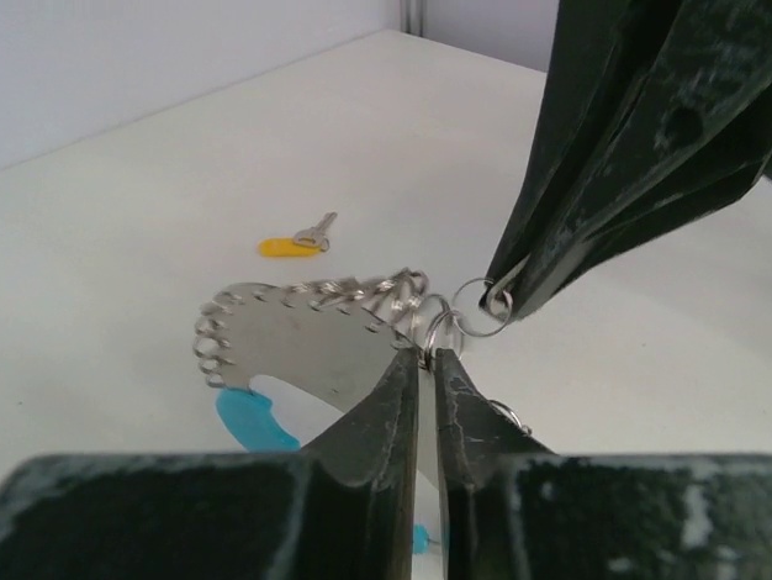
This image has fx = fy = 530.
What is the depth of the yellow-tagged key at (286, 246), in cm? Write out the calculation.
Real span ≈ 4.1 cm
Endpoints: (258, 248), (311, 246)
Span in pixels = sqrt((311 - 258)^2 + (248 - 246)^2) = 53 px
Depth = focal length * real span / span in pixels = 530 * 4.1 / 53 = 41.0 cm
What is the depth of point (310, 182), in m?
0.483
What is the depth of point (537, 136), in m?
0.132
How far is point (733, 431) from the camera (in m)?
0.304
